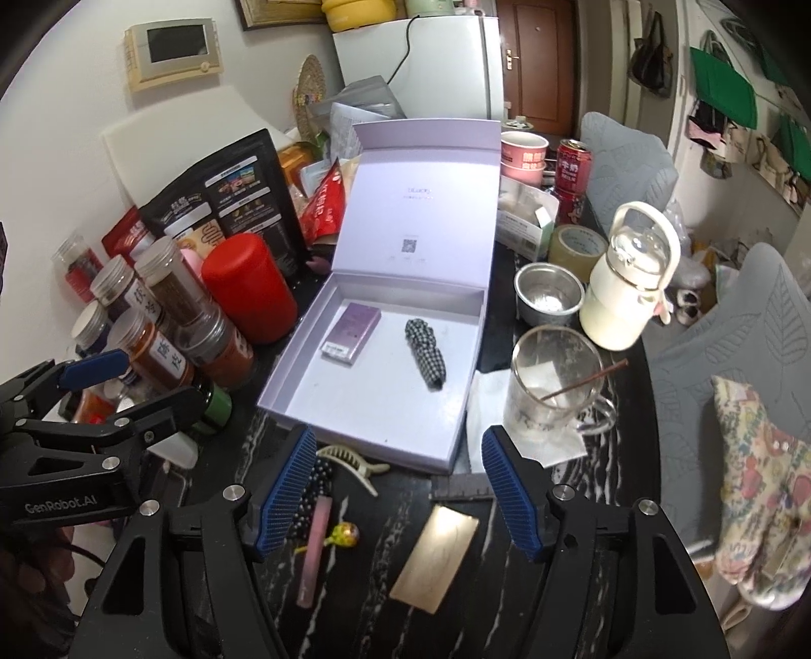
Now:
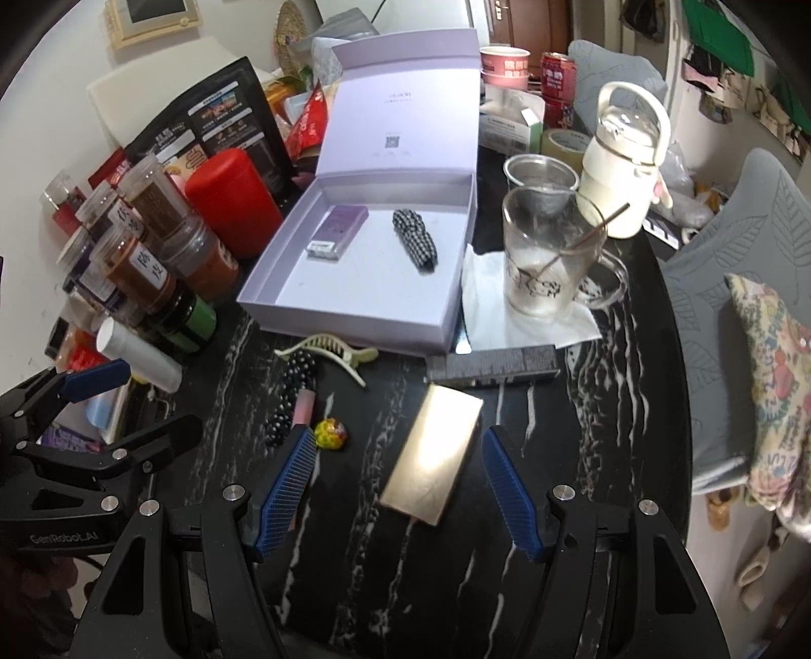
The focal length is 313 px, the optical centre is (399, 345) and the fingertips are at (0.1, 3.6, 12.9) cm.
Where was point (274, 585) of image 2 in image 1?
[292, 646]
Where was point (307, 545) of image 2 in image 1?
[322, 619]
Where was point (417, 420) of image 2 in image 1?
[423, 531]
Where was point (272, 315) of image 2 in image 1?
[288, 420]
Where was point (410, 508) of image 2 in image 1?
[414, 600]
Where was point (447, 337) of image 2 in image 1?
[451, 462]
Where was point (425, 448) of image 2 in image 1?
[429, 551]
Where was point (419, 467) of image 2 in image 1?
[423, 566]
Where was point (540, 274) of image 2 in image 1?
[539, 402]
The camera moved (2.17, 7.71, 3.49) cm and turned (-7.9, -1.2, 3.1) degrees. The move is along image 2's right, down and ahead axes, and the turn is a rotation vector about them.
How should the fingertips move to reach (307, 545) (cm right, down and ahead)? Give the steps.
Match in image 1: (322, 619)
Lens distortion: too large to triangulate
Estimated depth ≈ 22.6 cm
Right of the camera ≈ -8.1 cm
Down from the camera ≈ 17.6 cm
Offset = (right, down, depth) - fingertips = (-8.1, 17.6, 22.6) - (0.1, 3.6, 12.9) = (-8.2, 14.0, 9.7) cm
Between the fingers? no
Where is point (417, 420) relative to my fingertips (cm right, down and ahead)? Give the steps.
Match in image 1: (423, 531)
Lens distortion: too large to triangulate
Estimated depth ≈ 22.6 cm
Right of the camera ≈ 1.4 cm
Down from the camera ≈ 5.6 cm
Offset = (right, down, depth) - fingertips = (1.4, 5.6, 22.6) - (0.1, 3.6, 12.9) = (1.3, 2.0, 9.7) cm
Between the fingers? no
